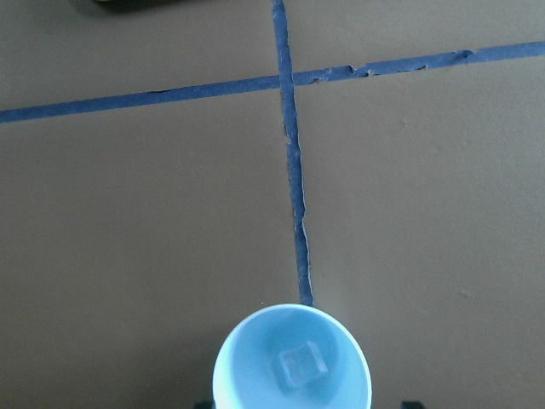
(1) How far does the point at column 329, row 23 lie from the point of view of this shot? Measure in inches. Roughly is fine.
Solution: approximately 11 in
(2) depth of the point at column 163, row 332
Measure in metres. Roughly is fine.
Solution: approximately 0.28 m
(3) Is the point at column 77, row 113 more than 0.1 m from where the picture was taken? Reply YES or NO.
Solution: YES
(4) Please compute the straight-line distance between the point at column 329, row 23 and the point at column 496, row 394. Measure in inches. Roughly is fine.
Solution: approximately 11 in
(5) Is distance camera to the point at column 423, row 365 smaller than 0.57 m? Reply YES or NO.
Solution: YES
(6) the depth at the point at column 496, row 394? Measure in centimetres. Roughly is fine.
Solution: approximately 26 cm
